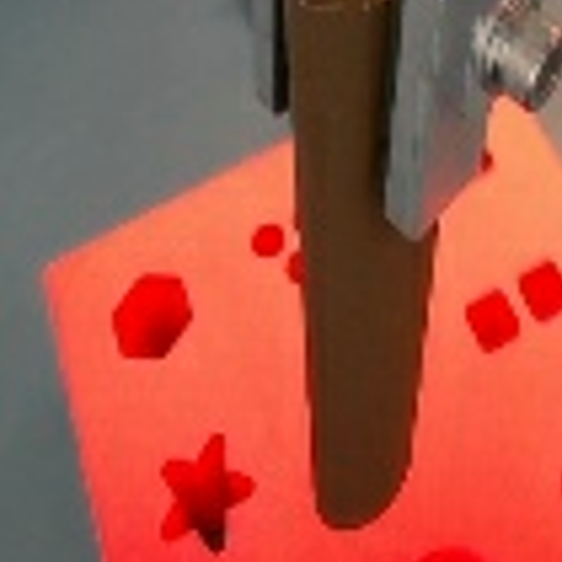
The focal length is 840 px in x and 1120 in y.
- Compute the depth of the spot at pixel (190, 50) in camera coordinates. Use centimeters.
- Close to 51.3 centimeters.
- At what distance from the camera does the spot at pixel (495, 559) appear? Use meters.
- Approximately 0.297 meters.
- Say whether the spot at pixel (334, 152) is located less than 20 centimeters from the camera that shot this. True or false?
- True.
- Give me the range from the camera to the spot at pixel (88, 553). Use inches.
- Depth: 14.7 inches.
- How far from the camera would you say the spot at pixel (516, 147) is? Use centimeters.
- It's 38.0 centimeters away.
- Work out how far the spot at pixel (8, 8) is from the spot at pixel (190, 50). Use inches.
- Around 5.3 inches, point to point.
